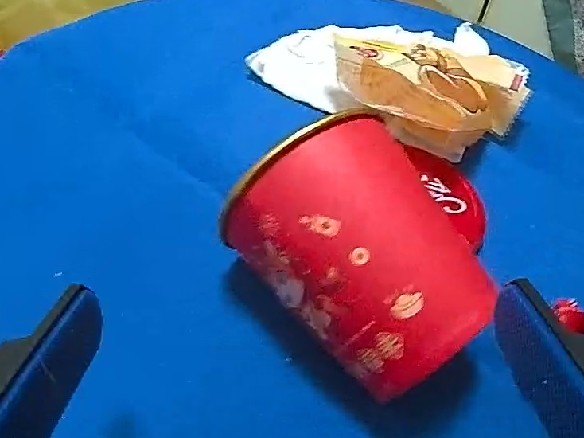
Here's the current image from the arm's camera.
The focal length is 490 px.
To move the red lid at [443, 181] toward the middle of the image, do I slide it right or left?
left
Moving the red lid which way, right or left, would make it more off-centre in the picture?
right
